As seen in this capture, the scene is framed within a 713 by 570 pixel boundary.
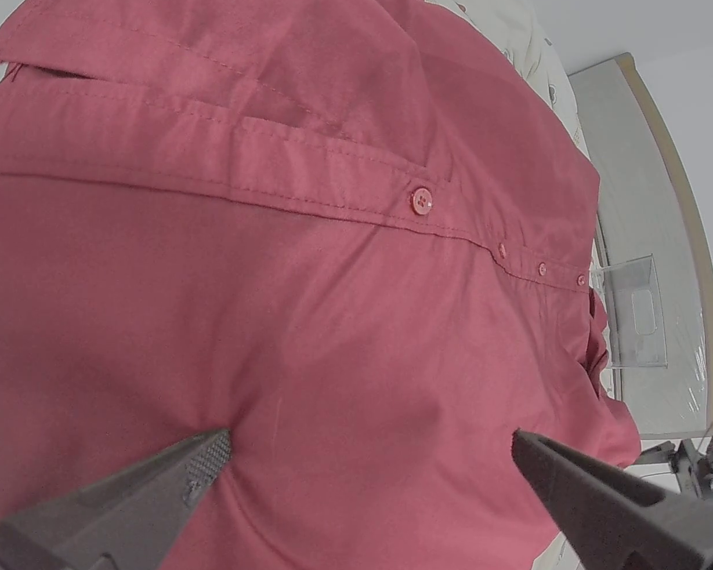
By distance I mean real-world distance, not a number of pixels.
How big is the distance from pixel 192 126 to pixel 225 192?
21 mm

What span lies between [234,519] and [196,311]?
0.071 meters

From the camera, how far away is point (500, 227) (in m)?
0.195

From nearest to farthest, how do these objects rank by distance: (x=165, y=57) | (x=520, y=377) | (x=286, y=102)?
(x=165, y=57)
(x=286, y=102)
(x=520, y=377)

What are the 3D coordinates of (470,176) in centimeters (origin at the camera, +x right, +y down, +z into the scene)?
(7.0, -6.7, 17.2)

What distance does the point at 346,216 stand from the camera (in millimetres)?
104

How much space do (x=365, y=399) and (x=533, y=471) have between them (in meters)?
0.062

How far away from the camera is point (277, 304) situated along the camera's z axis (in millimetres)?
88

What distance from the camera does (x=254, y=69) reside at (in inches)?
3.13

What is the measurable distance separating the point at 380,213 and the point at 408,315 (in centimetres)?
4.3

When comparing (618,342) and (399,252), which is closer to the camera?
(399,252)

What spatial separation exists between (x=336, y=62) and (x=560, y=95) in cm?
68.0

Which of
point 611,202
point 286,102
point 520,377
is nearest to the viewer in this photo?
point 286,102

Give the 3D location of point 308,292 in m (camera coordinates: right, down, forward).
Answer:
(-0.015, 0.002, 0.094)

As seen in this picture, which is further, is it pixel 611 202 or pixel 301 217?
pixel 611 202

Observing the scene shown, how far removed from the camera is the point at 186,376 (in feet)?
0.242

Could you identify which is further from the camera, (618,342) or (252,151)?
(618,342)

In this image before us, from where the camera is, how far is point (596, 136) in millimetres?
899

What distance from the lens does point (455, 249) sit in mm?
146

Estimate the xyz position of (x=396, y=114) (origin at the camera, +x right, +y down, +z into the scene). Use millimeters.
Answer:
(17, -73, 118)

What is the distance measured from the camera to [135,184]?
0.063 m

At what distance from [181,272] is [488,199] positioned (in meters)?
0.184

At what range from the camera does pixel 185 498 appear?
62 mm
